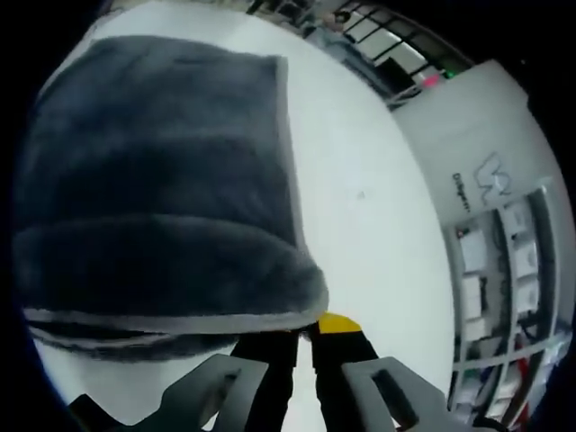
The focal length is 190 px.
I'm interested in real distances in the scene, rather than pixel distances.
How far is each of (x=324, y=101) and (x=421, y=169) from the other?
92.06 inches

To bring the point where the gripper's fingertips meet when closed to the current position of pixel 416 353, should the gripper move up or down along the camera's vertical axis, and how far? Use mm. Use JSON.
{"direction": "down", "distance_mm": 180}

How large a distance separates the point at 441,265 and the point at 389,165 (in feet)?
1.199

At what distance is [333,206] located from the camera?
206mm

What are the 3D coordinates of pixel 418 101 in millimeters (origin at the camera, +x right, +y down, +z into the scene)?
(1571, -1632, 1772)

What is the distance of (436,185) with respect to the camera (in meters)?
1.894

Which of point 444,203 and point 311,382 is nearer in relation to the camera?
point 311,382

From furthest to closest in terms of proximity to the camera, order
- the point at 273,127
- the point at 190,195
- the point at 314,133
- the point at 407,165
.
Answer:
the point at 407,165
the point at 314,133
the point at 273,127
the point at 190,195

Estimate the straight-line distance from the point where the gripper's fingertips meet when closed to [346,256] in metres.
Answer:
0.077

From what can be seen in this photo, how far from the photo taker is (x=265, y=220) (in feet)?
0.450

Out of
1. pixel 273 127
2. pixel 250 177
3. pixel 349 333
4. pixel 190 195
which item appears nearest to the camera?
pixel 349 333

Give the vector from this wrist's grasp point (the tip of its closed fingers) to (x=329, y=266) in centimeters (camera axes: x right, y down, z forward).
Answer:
(1.6, -1.6, 4.7)

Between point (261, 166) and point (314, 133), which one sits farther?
point (314, 133)

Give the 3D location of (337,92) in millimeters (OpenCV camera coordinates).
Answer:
(90, -316, 371)

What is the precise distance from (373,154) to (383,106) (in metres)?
0.618

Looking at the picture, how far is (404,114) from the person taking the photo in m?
1.988

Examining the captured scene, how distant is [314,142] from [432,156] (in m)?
2.451

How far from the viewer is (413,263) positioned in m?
0.308

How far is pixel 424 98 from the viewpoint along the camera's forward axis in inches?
67.01

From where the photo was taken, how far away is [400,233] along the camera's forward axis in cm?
30.2

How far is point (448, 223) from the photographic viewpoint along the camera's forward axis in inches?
70.55

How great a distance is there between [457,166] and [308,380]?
2.566m

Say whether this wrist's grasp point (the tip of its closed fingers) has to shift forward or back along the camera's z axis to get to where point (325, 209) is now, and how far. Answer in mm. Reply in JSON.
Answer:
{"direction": "forward", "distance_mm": 68}

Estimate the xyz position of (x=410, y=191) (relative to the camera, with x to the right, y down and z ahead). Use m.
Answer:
(0.288, -0.086, 0.434)

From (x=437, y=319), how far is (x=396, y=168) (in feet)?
1.327

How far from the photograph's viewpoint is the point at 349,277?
7.32 inches

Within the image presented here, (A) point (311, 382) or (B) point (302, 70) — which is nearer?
(A) point (311, 382)
